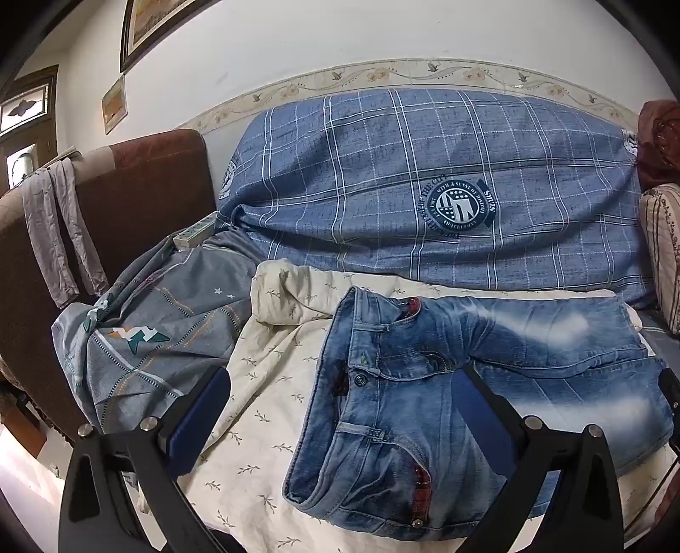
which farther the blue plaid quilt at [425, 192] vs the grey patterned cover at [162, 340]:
The blue plaid quilt.
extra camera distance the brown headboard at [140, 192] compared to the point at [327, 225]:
10.9 cm.
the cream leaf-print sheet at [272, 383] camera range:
36.2 cm.
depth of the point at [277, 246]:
55.6 cm.
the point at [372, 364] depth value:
33.0 cm.
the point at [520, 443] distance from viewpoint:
5.5 cm.
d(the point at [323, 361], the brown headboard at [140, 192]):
77.4 cm.
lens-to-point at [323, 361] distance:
31.9 cm.
